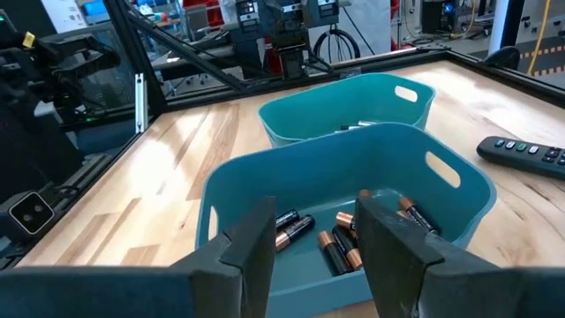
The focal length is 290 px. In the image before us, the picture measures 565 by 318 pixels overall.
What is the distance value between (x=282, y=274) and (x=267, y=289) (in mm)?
174

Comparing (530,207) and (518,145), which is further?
(518,145)

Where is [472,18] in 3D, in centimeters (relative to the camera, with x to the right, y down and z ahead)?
(259.7, -200.5, 396.0)

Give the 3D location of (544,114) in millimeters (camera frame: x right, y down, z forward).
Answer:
(362, -68, 399)

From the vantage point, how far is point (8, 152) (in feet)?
5.703

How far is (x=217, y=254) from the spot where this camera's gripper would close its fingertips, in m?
0.052

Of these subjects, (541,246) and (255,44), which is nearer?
(541,246)

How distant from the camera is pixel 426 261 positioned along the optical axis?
2.37 inches

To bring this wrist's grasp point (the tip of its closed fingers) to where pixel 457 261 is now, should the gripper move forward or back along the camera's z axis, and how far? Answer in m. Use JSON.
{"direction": "back", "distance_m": 0.050}

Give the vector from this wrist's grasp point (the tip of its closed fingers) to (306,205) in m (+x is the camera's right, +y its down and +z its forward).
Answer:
(0.012, 0.028, 0.203)

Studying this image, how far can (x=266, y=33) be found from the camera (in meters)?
0.518

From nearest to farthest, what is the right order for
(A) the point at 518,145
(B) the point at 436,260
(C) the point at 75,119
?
(B) the point at 436,260
(A) the point at 518,145
(C) the point at 75,119

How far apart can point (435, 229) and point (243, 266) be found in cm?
23.4

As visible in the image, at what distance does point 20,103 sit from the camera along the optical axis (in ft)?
2.040

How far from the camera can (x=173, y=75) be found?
109.1 centimetres

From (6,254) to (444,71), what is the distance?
0.811 meters

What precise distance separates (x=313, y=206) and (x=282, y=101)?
19.4 cm

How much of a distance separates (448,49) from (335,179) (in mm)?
605

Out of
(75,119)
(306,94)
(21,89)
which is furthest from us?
(75,119)

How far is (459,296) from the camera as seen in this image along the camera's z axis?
1.92 inches

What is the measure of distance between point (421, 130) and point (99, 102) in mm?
859

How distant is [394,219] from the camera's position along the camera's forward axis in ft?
0.272

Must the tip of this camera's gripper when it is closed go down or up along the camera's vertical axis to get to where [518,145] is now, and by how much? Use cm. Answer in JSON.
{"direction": "up", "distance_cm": 3.8}

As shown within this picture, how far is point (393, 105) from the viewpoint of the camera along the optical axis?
1.366 ft

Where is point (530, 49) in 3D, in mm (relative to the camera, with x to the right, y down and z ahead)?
(2773, -1285, 3236)

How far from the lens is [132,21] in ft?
2.138

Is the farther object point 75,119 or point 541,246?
point 75,119
